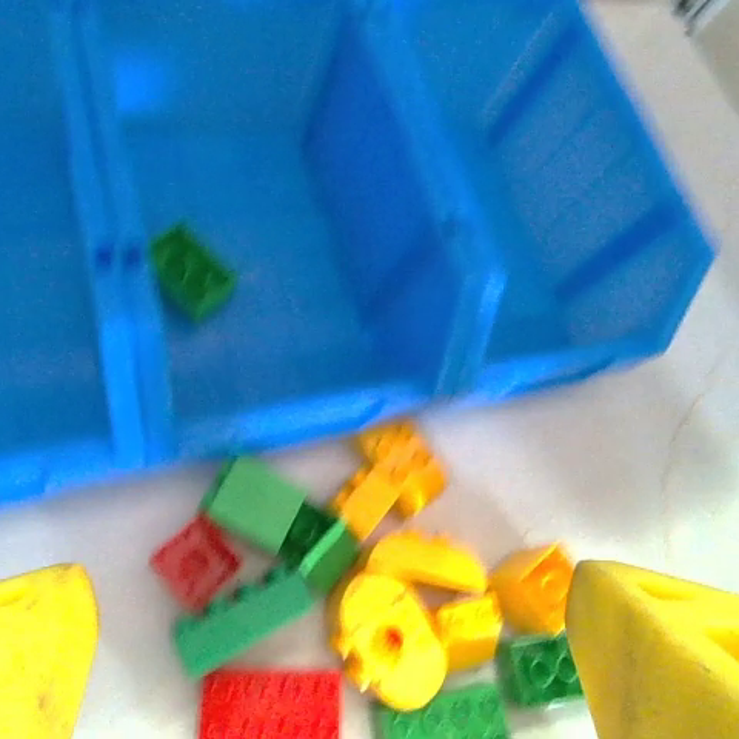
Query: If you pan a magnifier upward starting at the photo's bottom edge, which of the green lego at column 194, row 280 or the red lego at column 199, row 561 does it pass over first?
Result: the red lego
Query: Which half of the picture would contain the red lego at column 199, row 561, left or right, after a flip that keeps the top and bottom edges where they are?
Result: right
